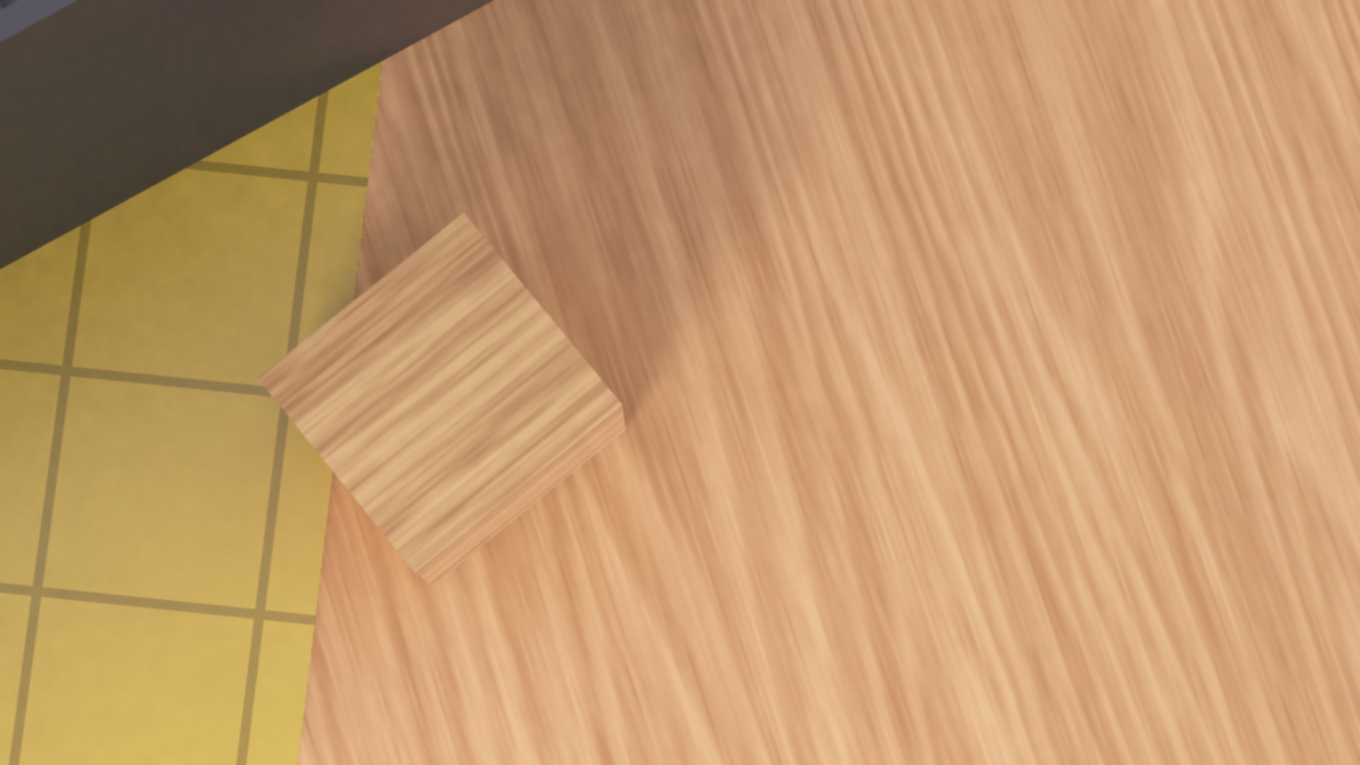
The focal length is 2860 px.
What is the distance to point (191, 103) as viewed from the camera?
1.769 ft

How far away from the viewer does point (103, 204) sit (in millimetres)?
570

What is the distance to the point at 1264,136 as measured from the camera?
22.77 inches

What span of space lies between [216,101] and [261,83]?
0.033ft

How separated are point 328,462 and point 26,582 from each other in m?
0.077

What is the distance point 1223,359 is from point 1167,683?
0.066 meters

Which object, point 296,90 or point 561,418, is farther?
point 296,90

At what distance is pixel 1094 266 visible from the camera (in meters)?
0.575

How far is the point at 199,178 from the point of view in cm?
57.6

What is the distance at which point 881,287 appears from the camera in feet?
1.883

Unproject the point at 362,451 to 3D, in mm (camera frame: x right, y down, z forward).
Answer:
(-59, 13, 530)

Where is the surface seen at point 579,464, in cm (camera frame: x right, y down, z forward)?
(-2.0, 1.6, 56.5)

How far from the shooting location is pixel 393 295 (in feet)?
1.752

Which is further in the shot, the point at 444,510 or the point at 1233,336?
the point at 1233,336

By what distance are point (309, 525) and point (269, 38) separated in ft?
0.328

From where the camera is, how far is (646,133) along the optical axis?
22.76 inches

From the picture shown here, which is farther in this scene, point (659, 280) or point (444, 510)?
point (659, 280)

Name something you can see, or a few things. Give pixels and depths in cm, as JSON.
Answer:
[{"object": "block", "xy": [446, 400], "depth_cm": 53.1}]
